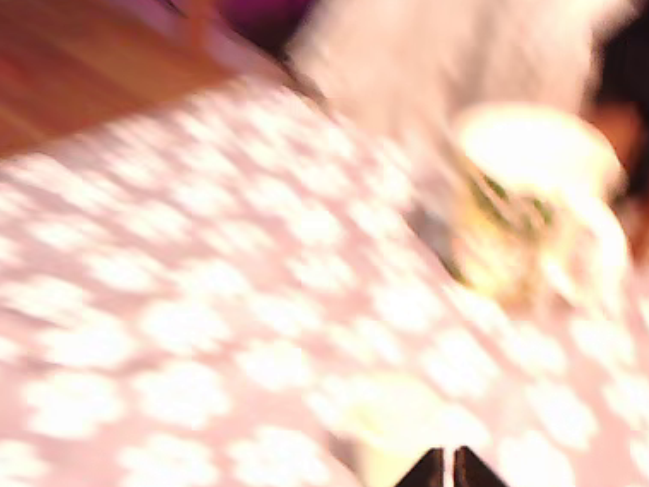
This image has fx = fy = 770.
the depth at the coffee capsule seen at (398, 417) in meters? Digits only.

0.33

the depth at the coffee cup seen at (535, 208) in meters? Digits only.

0.37

the depth at the point at (475, 417) in meters? Digits only.

0.33

the depth at the point at (644, 381) in meters? Digits only.

0.36

the depth at the point at (172, 98) in meters? Digits only.

0.58

the depth at the point at (362, 35) in meters? Digits only.

0.73

